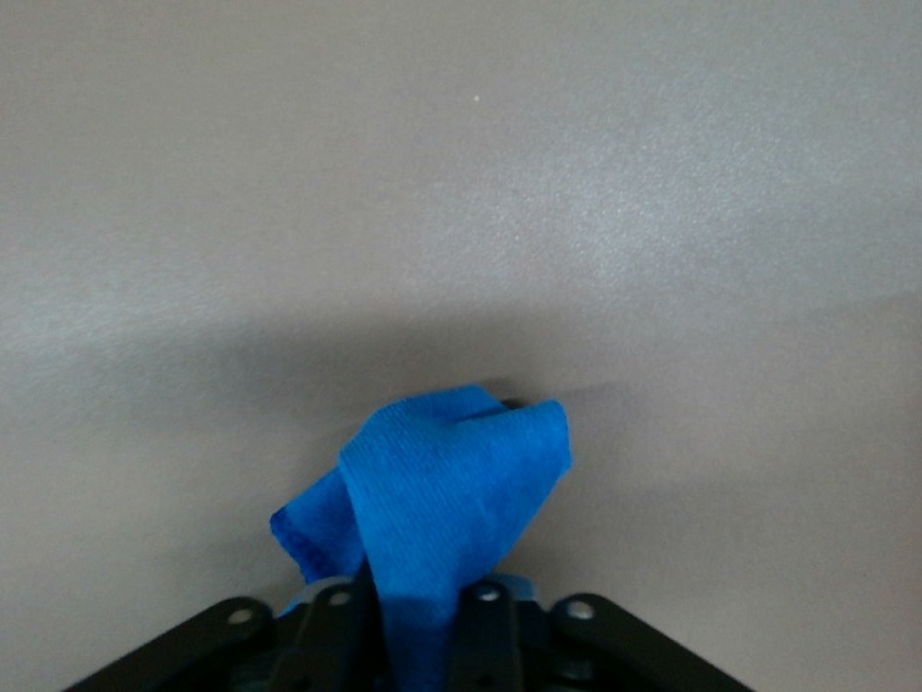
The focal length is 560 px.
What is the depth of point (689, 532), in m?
0.150
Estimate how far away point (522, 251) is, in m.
0.144
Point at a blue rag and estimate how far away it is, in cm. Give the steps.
Pixel: (447, 475)
Edges: (376, 583), (554, 403)
Span in pixels = √((554 − 376)² + (583 − 403)²) = 253 px
Actual span ≈ 5.8 cm
Distance = focal length × actual span / span in pixels = 560 × 5.8 / 253 = 12.8 cm
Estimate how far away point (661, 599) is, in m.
0.153
